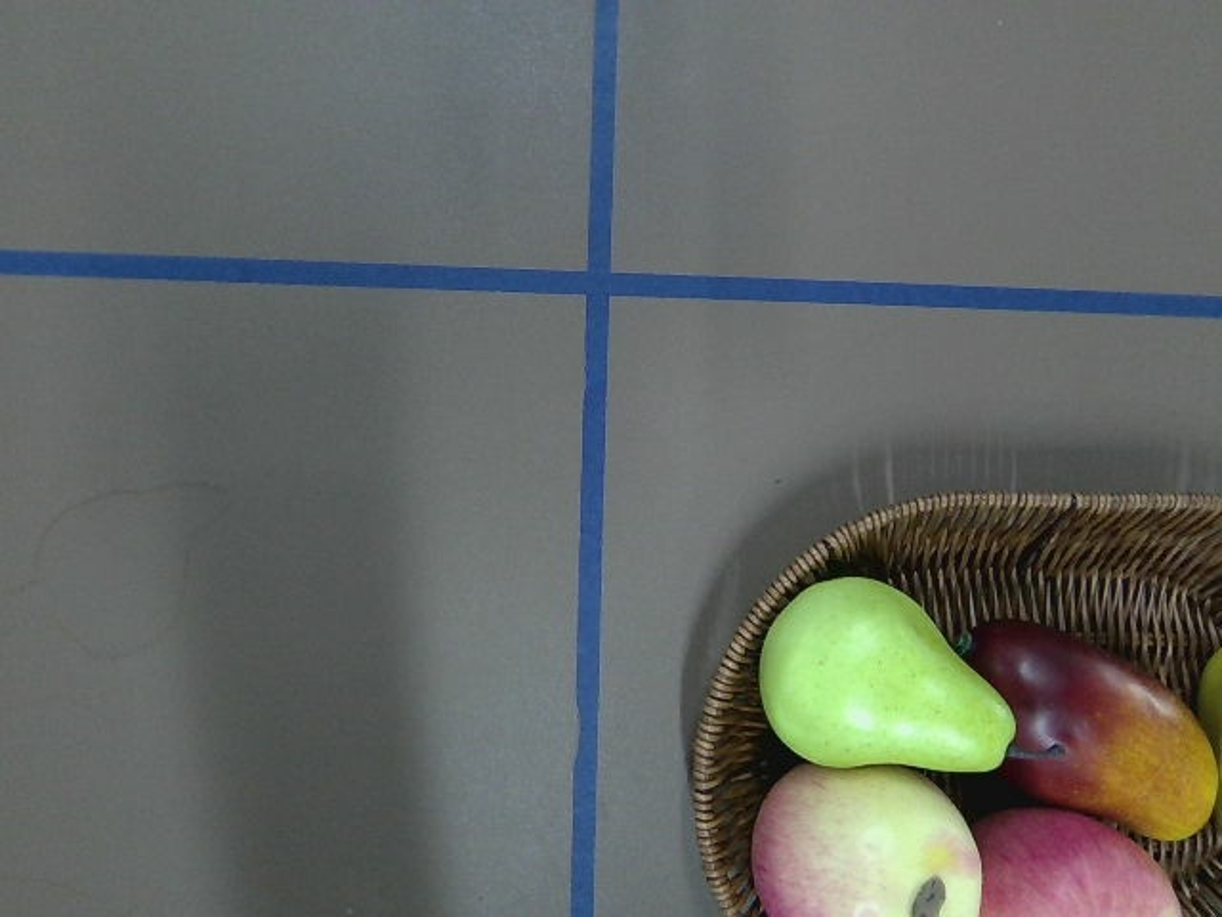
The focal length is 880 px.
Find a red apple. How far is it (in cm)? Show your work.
Position in the image: (1051, 860)
Opposite edges: (982, 862), (1156, 862)
Apparent size = 1156 − 982 = 174 px
Physical size ≈ 6.4 cm
Distance = focal length × physical size / apparent size = 880 × 6.4 / 174 = 32.4 cm
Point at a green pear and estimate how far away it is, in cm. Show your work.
Position in the image: (863, 682)
Opposite edges: (760, 669), (979, 677)
Apparent size = √((979 − 760)² + (677 − 669)²) = 219 px
Physical size ≈ 7.7 cm
Distance = focal length × physical size / apparent size = 880 × 7.7 / 219 = 30.9 cm
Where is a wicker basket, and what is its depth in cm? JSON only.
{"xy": [1121, 572], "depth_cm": 38.1}
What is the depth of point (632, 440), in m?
0.378
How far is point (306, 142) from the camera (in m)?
0.364
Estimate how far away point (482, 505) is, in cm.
37.3
